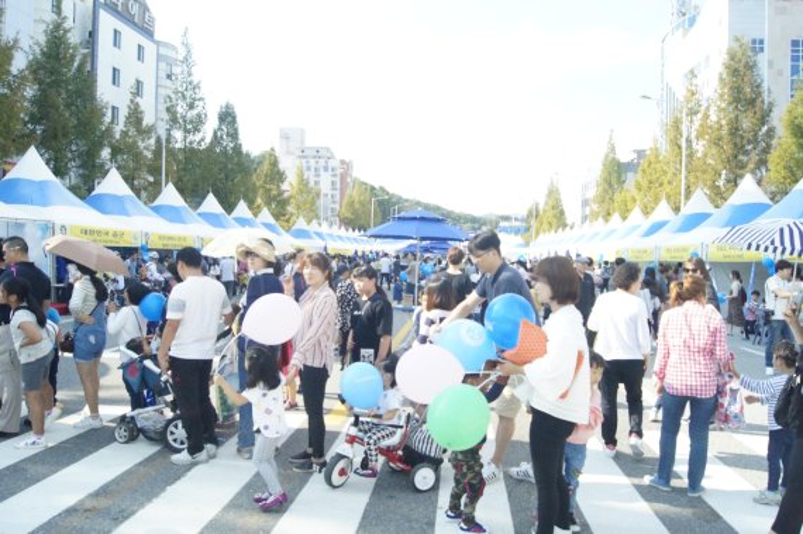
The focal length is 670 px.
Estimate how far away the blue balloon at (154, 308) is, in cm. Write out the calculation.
Endpoints: (152, 291), (152, 322)
Actual span: about 31.2 cm
Span in pixels = 322 - 291 = 31 px
Distance = focal length * actual span / span in pixels = 670 * 31.2 / 31 = 674.3 cm
